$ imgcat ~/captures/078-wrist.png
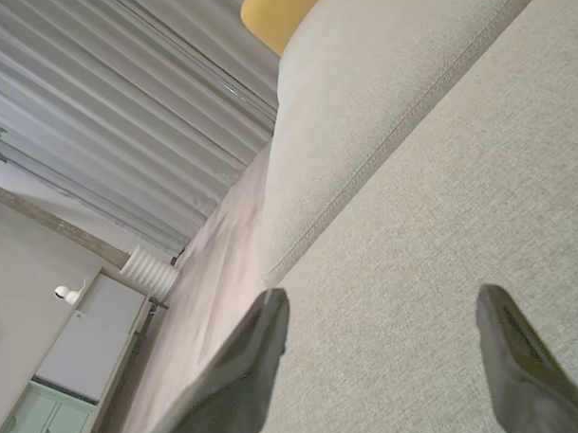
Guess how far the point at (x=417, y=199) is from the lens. About 0.3 metres.
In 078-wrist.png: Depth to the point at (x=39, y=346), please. About 2.9 metres.
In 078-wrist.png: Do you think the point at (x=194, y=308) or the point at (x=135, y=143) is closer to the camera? The point at (x=194, y=308).
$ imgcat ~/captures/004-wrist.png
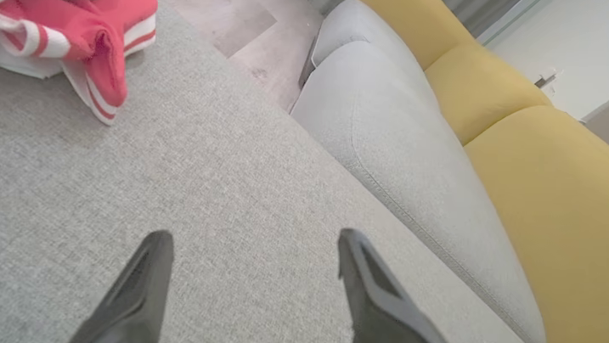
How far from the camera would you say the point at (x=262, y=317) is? About 0.2 metres.
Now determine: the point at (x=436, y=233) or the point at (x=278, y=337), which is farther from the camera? The point at (x=436, y=233).
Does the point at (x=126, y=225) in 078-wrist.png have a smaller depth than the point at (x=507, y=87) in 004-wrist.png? No.
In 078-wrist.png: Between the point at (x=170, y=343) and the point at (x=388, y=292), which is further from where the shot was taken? The point at (x=170, y=343).
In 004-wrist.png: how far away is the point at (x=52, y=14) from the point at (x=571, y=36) About 2.8 metres.
